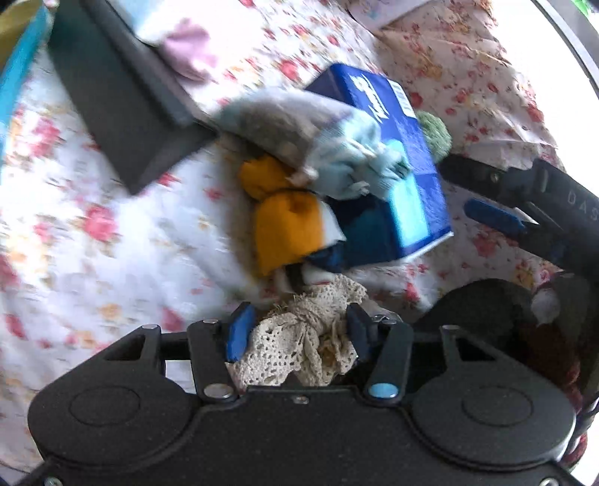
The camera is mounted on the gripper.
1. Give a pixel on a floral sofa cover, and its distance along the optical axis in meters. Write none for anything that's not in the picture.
(94, 224), 0.129 m
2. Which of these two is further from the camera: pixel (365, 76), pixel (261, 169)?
pixel (365, 76)
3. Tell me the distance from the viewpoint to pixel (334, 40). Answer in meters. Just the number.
0.278
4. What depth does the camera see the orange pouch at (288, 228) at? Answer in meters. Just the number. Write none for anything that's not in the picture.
0.154
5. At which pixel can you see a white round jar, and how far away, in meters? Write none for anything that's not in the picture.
none
